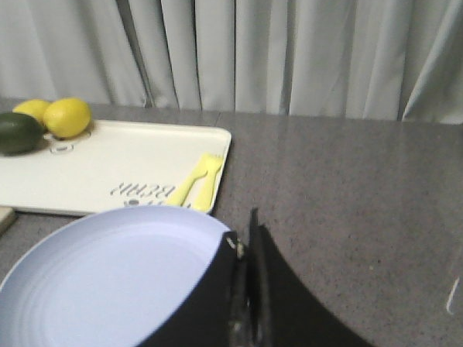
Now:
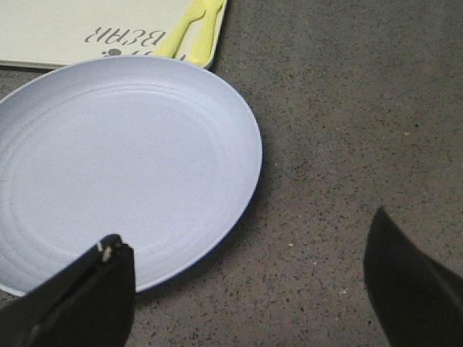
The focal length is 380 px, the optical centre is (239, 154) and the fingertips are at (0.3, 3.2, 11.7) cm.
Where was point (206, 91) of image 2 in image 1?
[207, 232]
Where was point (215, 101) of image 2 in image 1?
[214, 239]
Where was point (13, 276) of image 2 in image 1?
out of view
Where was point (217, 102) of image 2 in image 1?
[216, 240]
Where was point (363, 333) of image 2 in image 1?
out of view
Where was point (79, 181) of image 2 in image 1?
[99, 306]
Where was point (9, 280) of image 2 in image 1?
out of view
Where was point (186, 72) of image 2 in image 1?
[190, 217]
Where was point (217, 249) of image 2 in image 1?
out of view
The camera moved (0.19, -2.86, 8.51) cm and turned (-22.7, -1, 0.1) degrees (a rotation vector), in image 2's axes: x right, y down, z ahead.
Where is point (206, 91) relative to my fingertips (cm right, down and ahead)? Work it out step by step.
In image 1: (207, 232)
Lens distortion: small, but the parallax is too slight for a reliable depth
Estimated depth ≈ 34.0 cm
Right of the camera = (x - centre x) × depth / focal length = (206 - 239) × 34.0 / 380 = -3.0 cm
Down from the camera = (y - centre y) × depth / focal length = (91 - 154) × 34.0 / 380 = -5.6 cm
Offset = (right, down, depth) - fingertips = (-3.0, -5.6, 34.0) - (0.3, 3.2, 11.7) = (-3.3, -8.8, 22.3) cm
Between the fingers? no
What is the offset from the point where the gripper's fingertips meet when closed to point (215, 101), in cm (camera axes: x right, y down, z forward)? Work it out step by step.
In image 1: (214, 239)
Lens distortion: small, but the parallax is too slight for a reliable depth
Estimated depth ≈ 33.5 cm
Right of the camera = (x - centre x) × depth / focal length = (215 - 239) × 33.5 / 380 = -2.1 cm
Down from the camera = (y - centre y) × depth / focal length = (101 - 154) × 33.5 / 380 = -4.7 cm
Offset = (right, down, depth) - fingertips = (-2.1, -4.7, 33.5) - (0.3, 3.2, 11.7) = (-2.4, -7.9, 21.8) cm
Between the fingers? no
